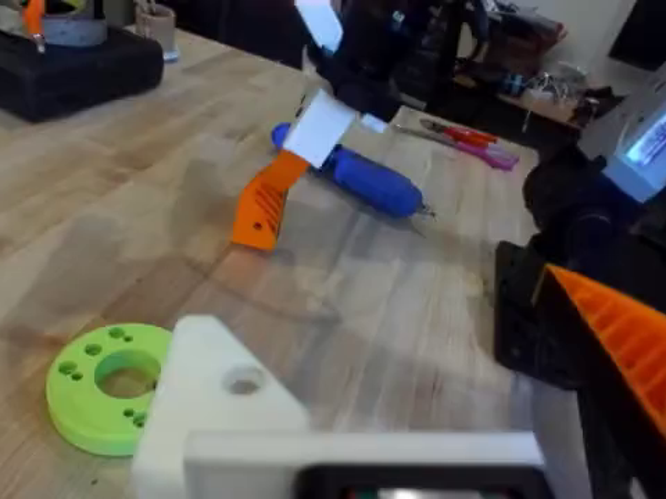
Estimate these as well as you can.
Prompt: Which is the far one, the surface at 620,39 or the holder at 214,395?
Response: surface at 620,39

Prompt: In this picture, how far from the camera is the surface at 279,363, in inches? Leave out the unit.
Response: 14.3

Prompt: Along the optical axis, what's the offset from the surface at 616,172 to the surface at 476,272, in inches? Leave out the unit.
Response: 5.4

Prompt: Going by depth from the camera, is the surface at 340,294 the nearer one relative to the surface at 551,117? Reply YES or NO.
Response: YES

